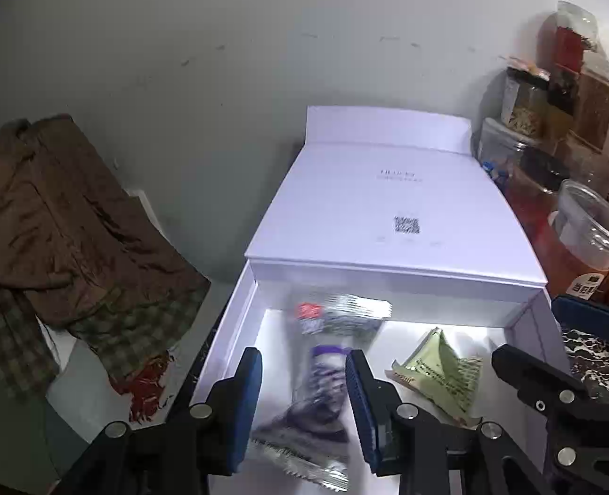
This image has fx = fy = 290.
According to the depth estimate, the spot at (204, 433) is 66 mm from the camera.
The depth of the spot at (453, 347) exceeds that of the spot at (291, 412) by 56 mm.
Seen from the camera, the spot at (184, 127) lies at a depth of 473 mm.
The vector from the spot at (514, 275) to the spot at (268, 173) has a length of 420 mm.
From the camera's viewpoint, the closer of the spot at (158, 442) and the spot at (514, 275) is the spot at (158, 442).
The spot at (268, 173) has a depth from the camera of 497 mm.
